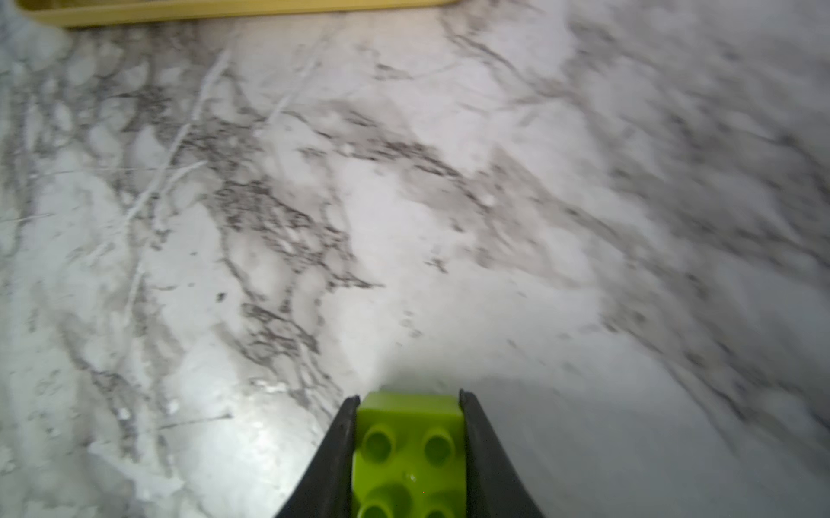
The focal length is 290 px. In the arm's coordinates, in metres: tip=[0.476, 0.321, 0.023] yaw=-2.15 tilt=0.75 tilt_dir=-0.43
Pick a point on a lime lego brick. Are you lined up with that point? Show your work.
Lime lego brick: at (409, 448)
Going straight down, the gripper lands at: (406, 416)
Error right in the picture: about 0.003 m
Error up in the picture: about -0.003 m
Picture right, in the arm's axes = (cos(yaw), sin(yaw)) = (cos(-2.15), sin(-2.15)) = (-0.547, -0.837)
Picture up, in the arm's axes = (-sin(yaw), cos(yaw)) = (0.837, -0.547)
Move = error right * picture right + error up * picture up = 0.003 * (-0.547, -0.837) + (-0.003) * (0.837, -0.547) = (-0.004, -0.001) m
Target = tip + move = (0.476, 0.321) + (-0.004, -0.001) = (0.472, 0.320) m
Length of the move = sqrt((-0.004)^2 + (-0.001)^2) = 0.004 m
Lined up (within 0.02 m)? 0.004 < 0.02, so yes
